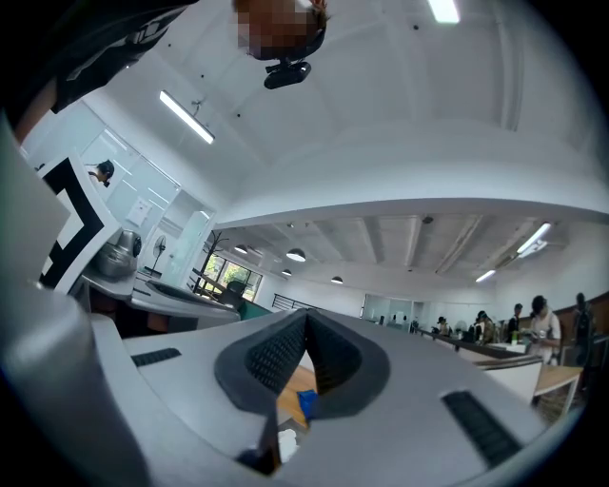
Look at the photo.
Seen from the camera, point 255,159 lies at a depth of 2.89 metres.
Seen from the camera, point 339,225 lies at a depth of 4.65 metres.
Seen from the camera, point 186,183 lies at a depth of 2.60 metres.
